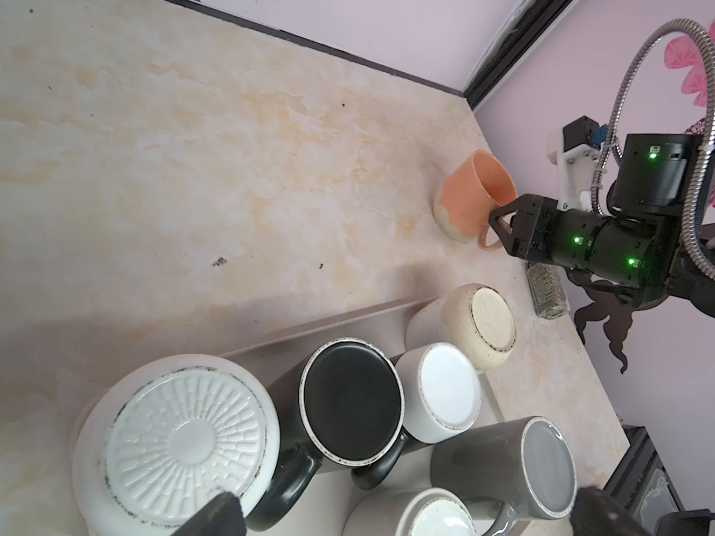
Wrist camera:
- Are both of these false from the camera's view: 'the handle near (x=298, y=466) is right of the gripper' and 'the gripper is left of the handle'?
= yes
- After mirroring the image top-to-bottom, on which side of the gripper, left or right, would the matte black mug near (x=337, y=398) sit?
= left
